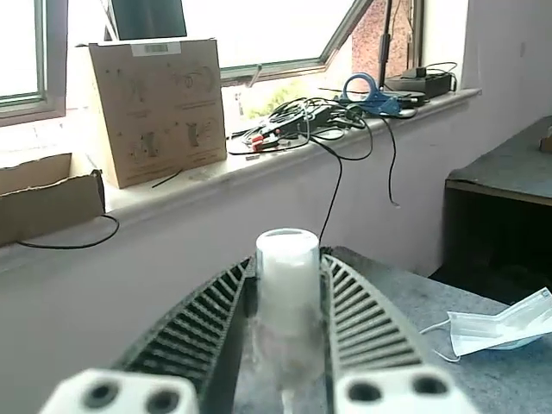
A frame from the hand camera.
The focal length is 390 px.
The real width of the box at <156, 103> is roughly 18.2 cm.
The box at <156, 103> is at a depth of 53.4 cm.
